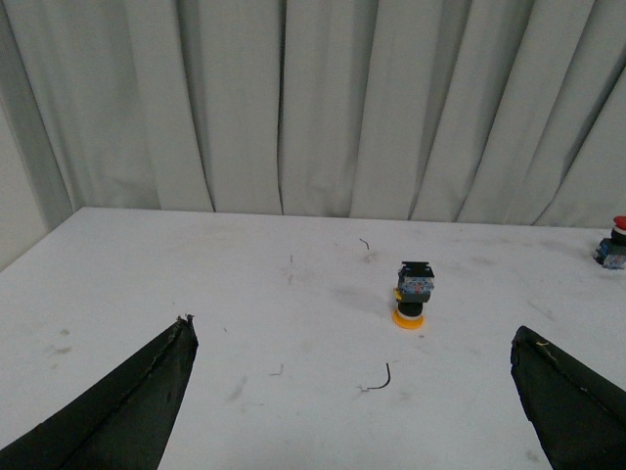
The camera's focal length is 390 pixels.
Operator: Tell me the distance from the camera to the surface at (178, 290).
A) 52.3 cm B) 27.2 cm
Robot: A
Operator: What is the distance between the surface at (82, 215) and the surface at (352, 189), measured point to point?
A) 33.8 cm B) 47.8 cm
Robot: B
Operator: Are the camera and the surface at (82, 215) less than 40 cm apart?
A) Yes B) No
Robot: B
